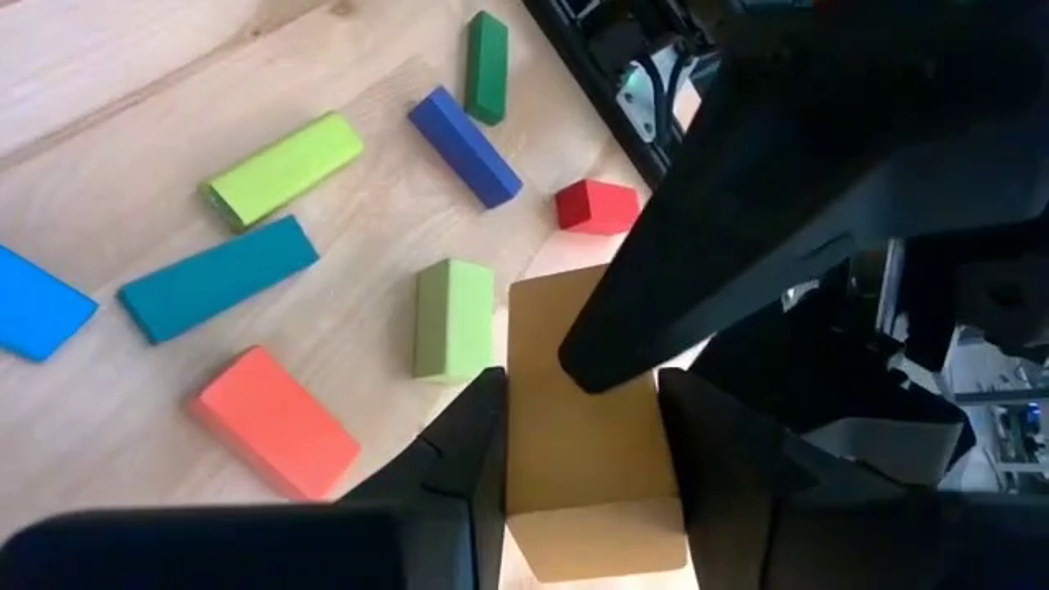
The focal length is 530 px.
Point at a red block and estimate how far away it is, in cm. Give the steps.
Location: (599, 207)
Endpoints: (598, 181), (598, 233)
Span in the image = 233 - 181 = 52 px
True span: about 3.7 cm
Depth = focal length * true span / span in the image = 530 * 3.7 / 52 = 37.7 cm
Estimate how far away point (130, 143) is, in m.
0.210
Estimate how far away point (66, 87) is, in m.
0.199
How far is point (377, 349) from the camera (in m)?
0.266
